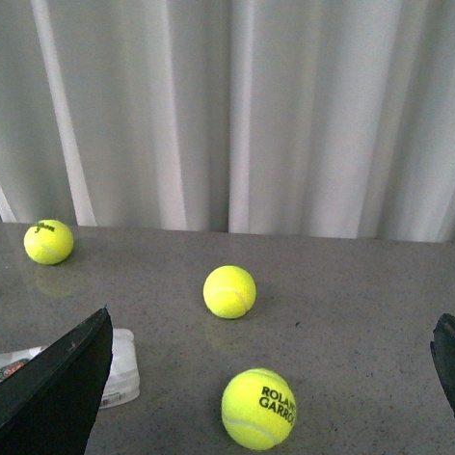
> What's the approach-axis offset to the ball from the fingertips? A rough figure will do.
Approx. 0.13 m
> For the ball, give the up-or-down offset from the gripper's boresight in the wrist image. A rough figure will do.
Down by 0.22 m
